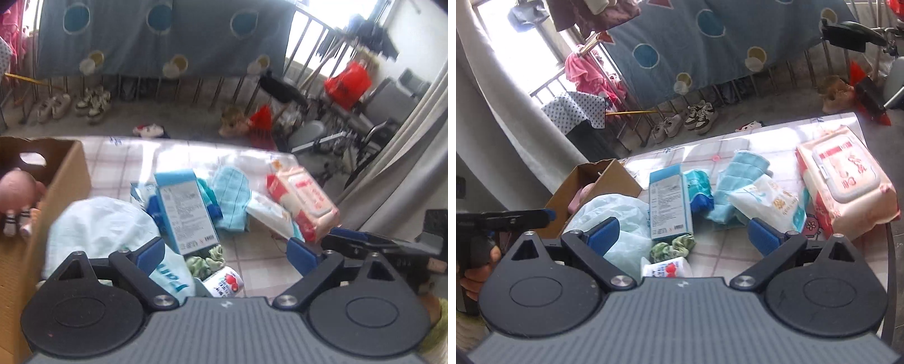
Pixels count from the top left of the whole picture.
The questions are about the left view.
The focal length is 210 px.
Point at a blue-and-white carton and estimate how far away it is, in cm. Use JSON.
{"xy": [184, 213], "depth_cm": 30.4}
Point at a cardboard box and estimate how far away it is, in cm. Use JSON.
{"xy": [70, 174], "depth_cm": 26.0}
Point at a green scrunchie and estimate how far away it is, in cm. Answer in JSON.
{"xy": [210, 261], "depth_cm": 29.4}
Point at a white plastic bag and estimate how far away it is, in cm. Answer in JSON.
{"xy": [103, 223], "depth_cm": 20.3}
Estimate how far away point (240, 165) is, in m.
0.517
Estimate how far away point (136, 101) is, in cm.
133.3
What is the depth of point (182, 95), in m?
1.433
